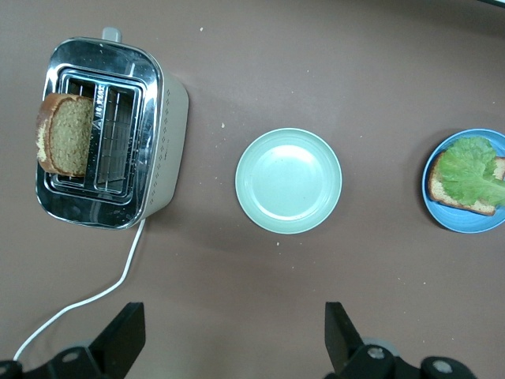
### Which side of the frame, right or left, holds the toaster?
left

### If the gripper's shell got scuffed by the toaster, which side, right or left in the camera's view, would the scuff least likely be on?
right

